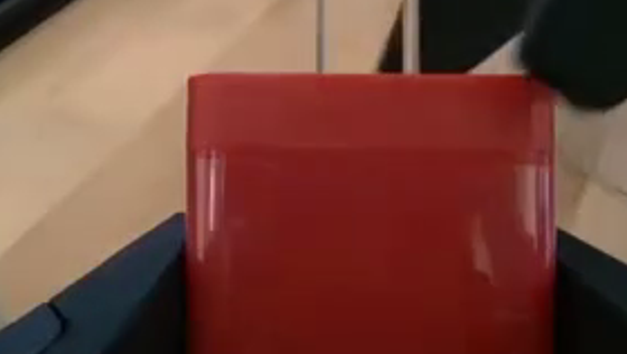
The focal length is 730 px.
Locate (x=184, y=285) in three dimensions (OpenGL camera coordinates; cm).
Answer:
(-1.6, -1.3, -9.0)

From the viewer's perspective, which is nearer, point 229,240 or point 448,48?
point 229,240

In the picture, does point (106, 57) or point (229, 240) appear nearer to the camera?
point (229, 240)

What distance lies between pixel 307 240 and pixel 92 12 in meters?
0.345

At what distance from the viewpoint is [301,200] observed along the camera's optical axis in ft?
0.285

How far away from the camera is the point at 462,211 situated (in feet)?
0.285

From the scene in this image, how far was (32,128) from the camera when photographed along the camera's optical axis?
13.06 inches

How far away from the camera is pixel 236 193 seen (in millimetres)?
87

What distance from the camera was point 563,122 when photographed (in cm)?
34.4

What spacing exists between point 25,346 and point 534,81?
0.063 metres

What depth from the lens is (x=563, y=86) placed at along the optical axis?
7.8 cm

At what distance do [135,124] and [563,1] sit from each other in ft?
0.926

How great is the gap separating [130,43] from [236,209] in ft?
1.021

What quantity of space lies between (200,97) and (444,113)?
0.030 m

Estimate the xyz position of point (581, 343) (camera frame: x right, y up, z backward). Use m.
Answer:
(0.030, -0.019, -0.086)

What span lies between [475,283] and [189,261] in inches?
1.35

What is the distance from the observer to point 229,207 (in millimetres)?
87

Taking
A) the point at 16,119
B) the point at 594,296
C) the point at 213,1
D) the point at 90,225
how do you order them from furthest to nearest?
the point at 213,1
the point at 16,119
the point at 90,225
the point at 594,296

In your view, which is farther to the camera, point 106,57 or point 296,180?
point 106,57

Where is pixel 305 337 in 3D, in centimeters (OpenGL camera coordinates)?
(-0.1, -1.9, -8.7)

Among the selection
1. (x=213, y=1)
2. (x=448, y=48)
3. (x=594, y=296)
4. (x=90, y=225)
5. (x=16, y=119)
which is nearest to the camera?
(x=594, y=296)

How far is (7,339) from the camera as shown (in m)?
0.067

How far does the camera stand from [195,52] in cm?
37.3
